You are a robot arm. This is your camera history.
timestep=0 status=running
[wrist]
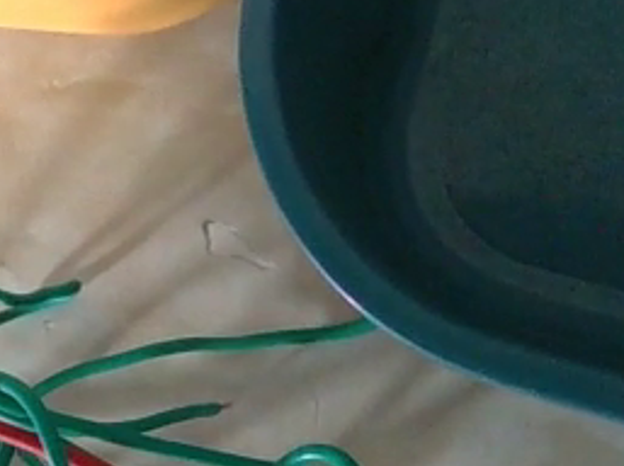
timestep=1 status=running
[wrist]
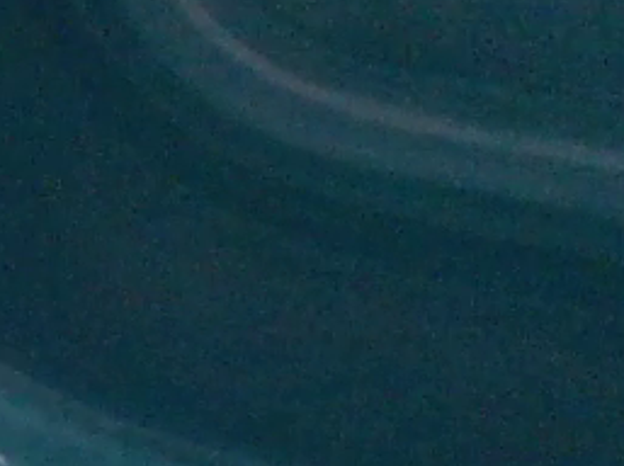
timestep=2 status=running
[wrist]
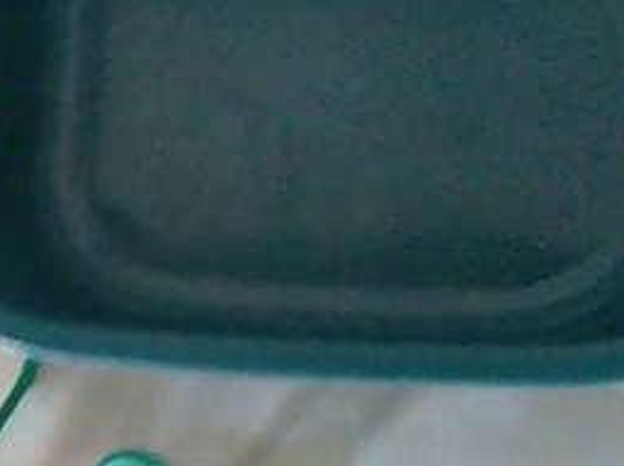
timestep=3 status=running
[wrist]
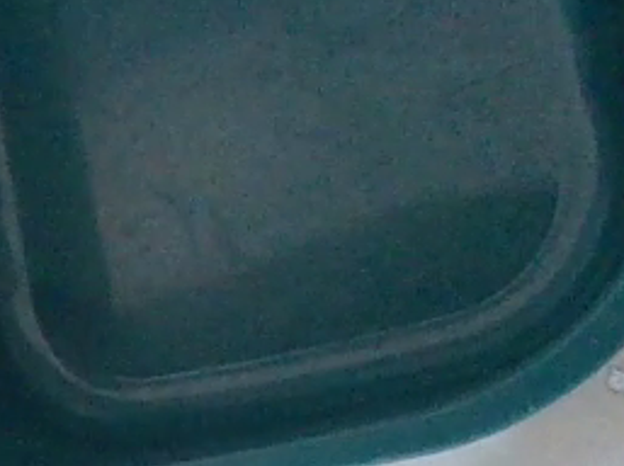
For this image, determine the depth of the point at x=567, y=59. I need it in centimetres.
19
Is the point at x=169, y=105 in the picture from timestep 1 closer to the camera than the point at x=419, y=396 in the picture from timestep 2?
yep
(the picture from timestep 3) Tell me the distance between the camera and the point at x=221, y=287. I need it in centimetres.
20
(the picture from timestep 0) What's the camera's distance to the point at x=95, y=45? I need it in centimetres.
22
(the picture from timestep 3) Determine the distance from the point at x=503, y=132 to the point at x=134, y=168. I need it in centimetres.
8
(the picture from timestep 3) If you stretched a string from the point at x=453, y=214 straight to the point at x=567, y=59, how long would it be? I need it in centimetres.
3
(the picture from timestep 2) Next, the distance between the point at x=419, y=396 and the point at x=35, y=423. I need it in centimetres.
8
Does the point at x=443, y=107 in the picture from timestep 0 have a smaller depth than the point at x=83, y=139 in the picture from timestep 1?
nope
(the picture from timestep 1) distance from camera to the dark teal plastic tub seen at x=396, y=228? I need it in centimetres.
10
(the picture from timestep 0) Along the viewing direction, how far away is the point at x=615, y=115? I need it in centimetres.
19
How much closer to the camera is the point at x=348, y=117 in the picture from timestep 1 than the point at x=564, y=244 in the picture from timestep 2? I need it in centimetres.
10
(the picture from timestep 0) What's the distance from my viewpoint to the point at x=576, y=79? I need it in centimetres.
19
